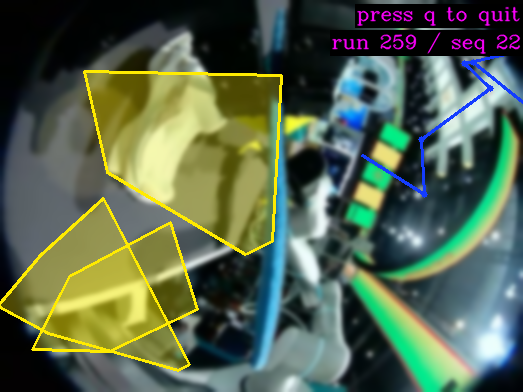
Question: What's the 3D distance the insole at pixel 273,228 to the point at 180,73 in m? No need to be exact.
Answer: 0.2

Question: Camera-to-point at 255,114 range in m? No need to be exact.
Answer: 0.1

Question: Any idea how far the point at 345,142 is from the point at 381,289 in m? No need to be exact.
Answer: 5.5

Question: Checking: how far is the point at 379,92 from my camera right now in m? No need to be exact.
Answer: 4.1

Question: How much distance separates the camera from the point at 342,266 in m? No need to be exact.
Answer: 2.0

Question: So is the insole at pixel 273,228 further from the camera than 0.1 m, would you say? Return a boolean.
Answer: False

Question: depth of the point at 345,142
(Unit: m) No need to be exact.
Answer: 6.1

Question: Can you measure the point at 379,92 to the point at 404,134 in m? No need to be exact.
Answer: 2.4

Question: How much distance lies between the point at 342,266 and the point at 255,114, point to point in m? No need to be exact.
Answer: 2.4

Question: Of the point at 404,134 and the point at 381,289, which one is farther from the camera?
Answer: point at 404,134

